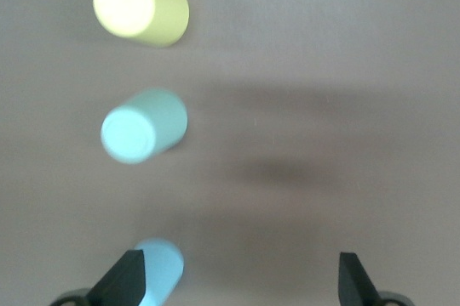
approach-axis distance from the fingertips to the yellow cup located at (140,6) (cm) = 15.2
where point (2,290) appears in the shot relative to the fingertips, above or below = below
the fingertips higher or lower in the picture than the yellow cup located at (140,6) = lower
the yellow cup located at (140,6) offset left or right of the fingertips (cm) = left 10.1
